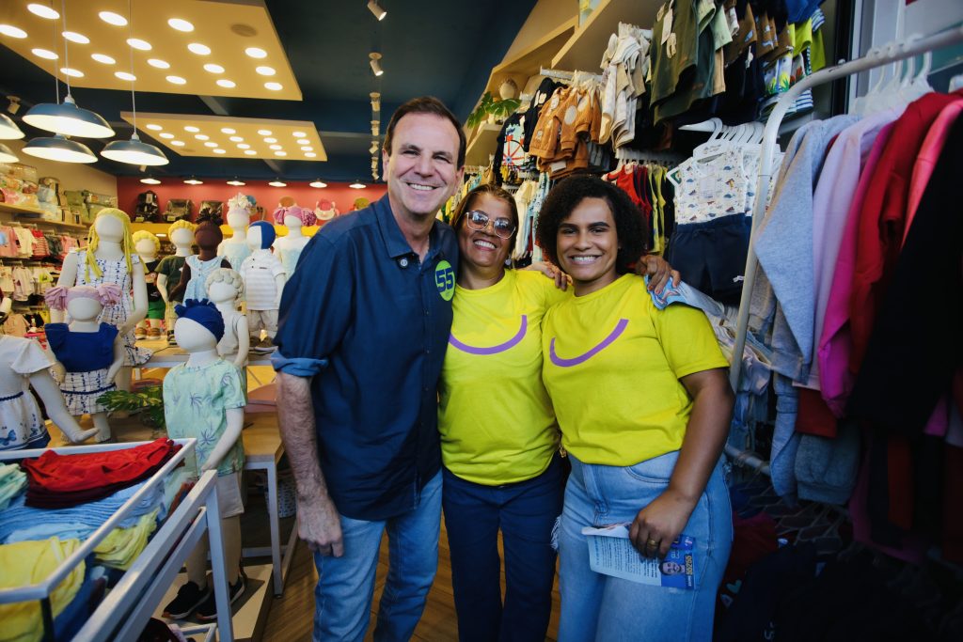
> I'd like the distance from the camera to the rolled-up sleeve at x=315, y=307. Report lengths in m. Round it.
Around 1.2 meters.
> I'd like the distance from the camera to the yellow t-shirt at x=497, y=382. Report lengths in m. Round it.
Around 1.4 meters.
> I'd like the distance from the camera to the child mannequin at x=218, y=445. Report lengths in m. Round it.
Around 1.8 meters.
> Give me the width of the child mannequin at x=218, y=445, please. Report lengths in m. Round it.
I'd say 0.2 meters.
